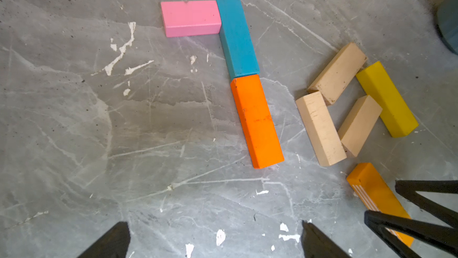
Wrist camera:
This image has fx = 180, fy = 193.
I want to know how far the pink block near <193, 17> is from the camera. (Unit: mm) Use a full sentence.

The pink block near <193, 17> is at a depth of 184 millimetres.

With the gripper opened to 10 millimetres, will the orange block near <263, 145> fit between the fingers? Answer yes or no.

no

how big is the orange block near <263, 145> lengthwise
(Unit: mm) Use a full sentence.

The maximum extent of the orange block near <263, 145> is roughly 88 millimetres.

